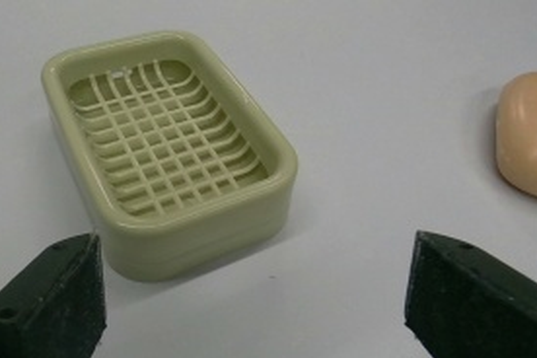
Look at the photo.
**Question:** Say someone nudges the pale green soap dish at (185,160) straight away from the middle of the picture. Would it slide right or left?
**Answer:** Left

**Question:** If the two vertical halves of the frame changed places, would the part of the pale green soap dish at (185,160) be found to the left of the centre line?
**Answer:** No

